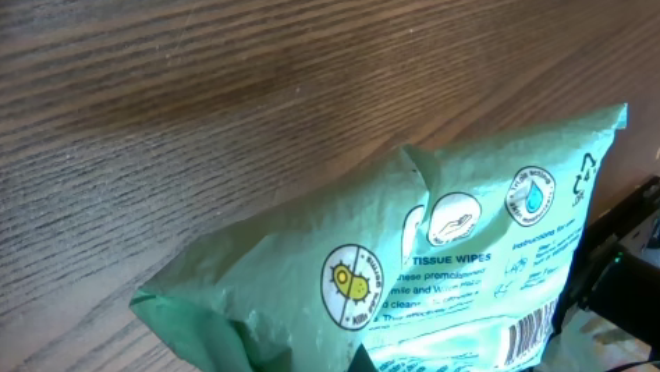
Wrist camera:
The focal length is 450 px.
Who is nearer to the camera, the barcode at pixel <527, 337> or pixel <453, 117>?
barcode at pixel <527, 337>
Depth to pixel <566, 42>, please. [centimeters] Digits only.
27.6
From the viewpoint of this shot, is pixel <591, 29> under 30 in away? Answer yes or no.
Yes.
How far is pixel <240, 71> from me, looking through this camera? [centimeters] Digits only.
15.6
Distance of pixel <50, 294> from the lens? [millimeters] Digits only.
147
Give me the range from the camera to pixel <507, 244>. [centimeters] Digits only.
9.7
